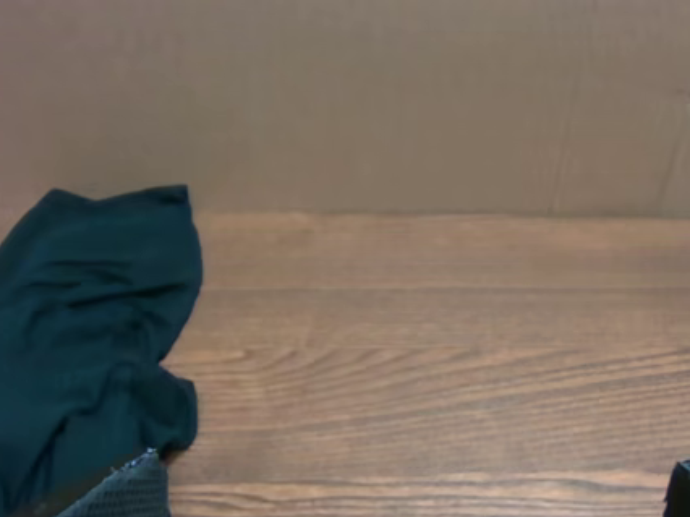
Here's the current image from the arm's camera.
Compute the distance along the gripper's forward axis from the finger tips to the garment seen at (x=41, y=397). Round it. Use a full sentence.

In the pointing direction, the distance still to close between the jaws and the garment seen at (x=41, y=397) is 7 in.

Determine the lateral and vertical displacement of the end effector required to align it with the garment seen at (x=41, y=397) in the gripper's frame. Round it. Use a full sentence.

The alignment correction needed for the garment seen at (x=41, y=397) in the gripper frame is 9 in left and 5 in down.

